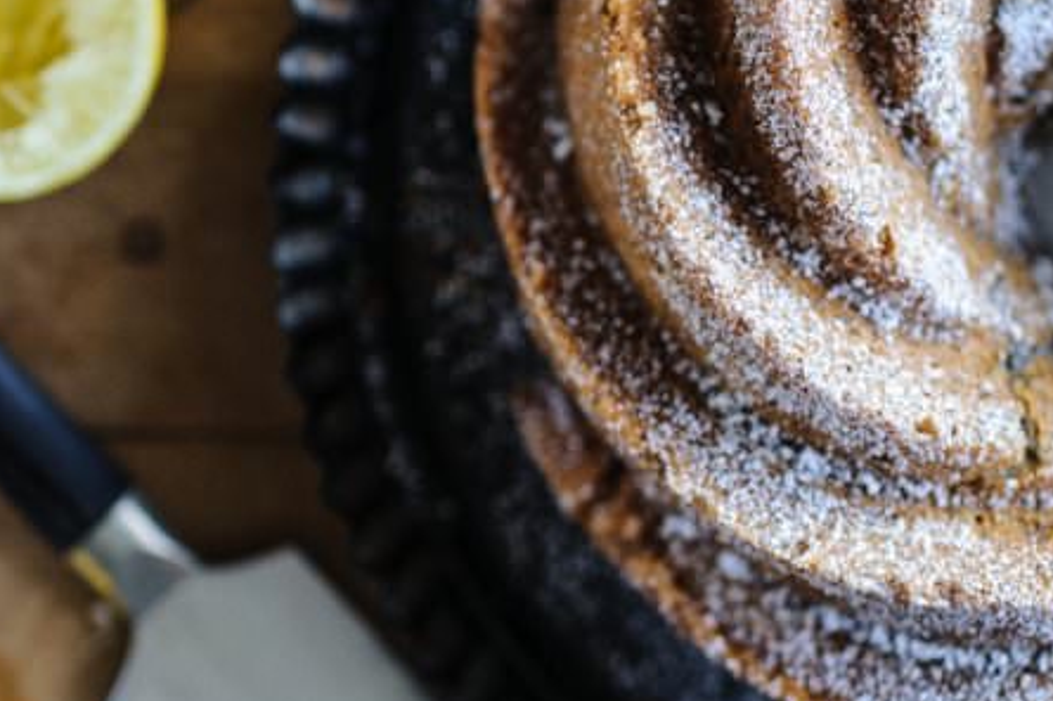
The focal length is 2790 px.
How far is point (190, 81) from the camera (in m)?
0.488
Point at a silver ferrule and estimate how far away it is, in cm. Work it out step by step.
Position in the image: (131, 557)
Edge pixels: (84, 538), (183, 576)
Apparent span = √((183 - 84)² + (576 - 538)²) = 106 px
Actual span ≈ 1.8 cm
Depth = focal length · actual span / apparent span = 2790 · 1.8 / 106 = 47.4 cm
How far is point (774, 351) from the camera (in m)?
0.393
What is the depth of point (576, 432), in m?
0.431
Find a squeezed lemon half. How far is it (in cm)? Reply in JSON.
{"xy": [13, 13], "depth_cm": 47.5}
